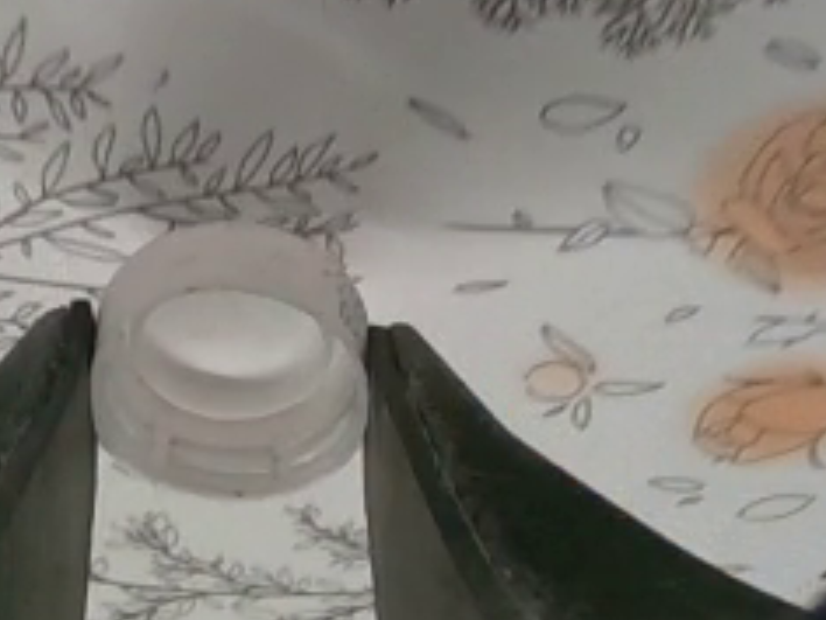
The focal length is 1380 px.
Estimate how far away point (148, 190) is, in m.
0.159
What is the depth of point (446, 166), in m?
0.155
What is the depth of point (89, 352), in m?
0.137
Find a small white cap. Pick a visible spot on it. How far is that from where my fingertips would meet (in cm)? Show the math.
Where the fingertips would meet: pixel (232, 343), depth: about 14.9 cm
Small white cap: pixel (229, 373), depth: about 14.3 cm
Ahead = object depth - fingertip depth = 14.3 - 14.9 = -0.6 cm
Right of the fingertips: about 0.0 cm
Down from the fingertips: about 0.2 cm
Straight-line distance = sqrt(ahead^2 + right^2 + down^2) = sqrt((-0.6)^2 + 0.0^2 + 0.2^2) = 0.6 cm
